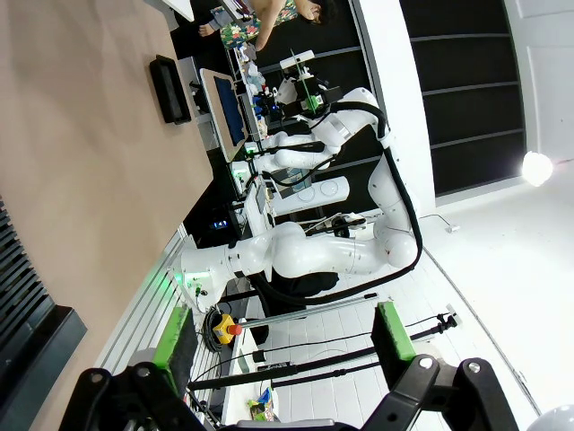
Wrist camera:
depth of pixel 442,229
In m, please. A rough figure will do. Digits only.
4.40
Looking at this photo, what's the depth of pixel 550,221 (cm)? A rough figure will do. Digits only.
359
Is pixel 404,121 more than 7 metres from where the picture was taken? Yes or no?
No.
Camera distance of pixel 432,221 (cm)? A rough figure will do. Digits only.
469
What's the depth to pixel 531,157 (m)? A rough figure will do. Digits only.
2.41
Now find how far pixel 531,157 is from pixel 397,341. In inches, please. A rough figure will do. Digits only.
129
